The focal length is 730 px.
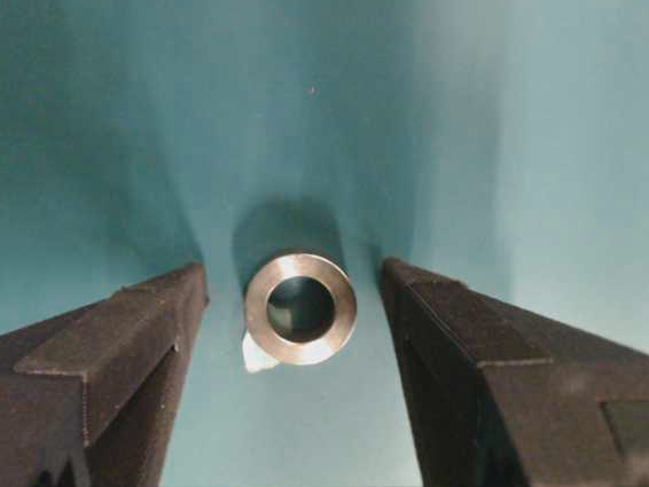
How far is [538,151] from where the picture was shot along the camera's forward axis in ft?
0.500

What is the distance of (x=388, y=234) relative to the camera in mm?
153

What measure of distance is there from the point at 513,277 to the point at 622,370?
0.069 metres

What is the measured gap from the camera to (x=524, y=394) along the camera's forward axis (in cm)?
8.4

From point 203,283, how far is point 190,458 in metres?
0.039

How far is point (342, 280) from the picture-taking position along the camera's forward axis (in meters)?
0.145

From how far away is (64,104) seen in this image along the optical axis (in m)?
0.145

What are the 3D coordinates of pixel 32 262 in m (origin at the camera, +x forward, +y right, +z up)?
(0.149, -0.060, -0.004)

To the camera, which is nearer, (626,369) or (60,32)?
(626,369)

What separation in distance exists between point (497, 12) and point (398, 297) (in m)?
0.061

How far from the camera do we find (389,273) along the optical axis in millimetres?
157

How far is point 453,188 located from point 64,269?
0.082m

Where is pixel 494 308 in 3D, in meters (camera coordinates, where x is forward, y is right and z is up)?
(0.118, 0.027, -0.010)

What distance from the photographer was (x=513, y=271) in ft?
0.512

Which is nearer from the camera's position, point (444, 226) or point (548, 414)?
point (548, 414)

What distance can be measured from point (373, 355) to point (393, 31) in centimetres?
6.8

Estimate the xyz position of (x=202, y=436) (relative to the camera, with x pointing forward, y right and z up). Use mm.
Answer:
(157, -26, -42)

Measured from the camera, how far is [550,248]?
156 mm

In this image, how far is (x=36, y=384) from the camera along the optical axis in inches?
3.29
